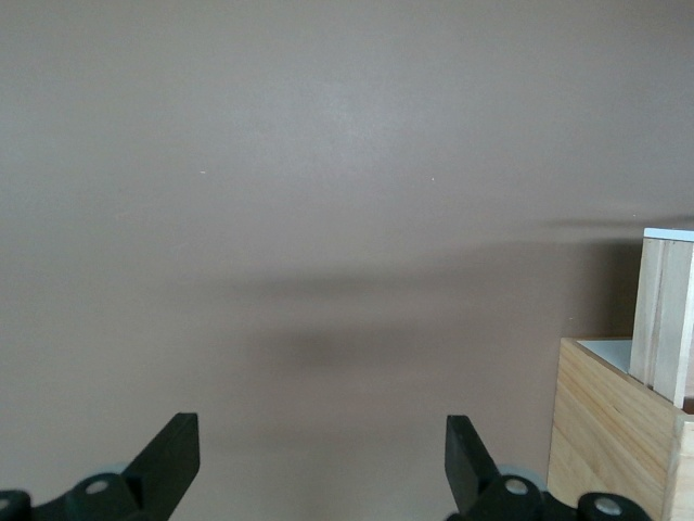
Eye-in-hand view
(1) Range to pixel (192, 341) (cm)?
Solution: Approximately 54.7 centimetres
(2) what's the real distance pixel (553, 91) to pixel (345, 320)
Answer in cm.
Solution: Approximately 38.2 centimetres
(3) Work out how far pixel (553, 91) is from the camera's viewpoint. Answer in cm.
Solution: Approximately 50.5 centimetres
